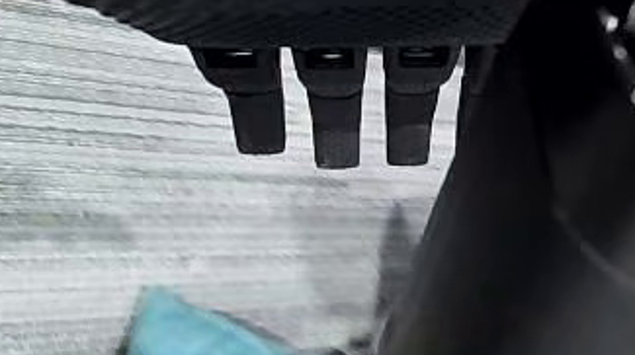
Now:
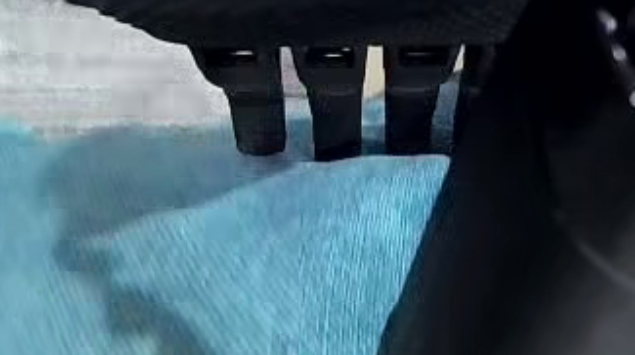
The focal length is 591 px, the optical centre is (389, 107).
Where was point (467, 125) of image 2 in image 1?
on the gripper
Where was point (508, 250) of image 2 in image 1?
on the gripper
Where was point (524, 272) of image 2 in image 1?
on the gripper
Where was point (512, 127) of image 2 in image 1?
on the gripper
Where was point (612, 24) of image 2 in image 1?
on the gripper
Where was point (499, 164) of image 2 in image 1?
on the gripper
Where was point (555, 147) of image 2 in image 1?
on the gripper
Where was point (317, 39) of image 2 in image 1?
on the gripper
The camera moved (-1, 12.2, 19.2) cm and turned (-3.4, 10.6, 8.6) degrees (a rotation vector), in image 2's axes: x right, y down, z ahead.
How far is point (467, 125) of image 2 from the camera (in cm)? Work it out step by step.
Same point in image 1: it moves with the camera, so can't triangulate
Estimated depth ≈ 8.1 cm
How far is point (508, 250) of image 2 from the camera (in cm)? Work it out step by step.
Same point in image 1: it moves with the camera, so can't triangulate
Estimated depth ≈ 7.2 cm
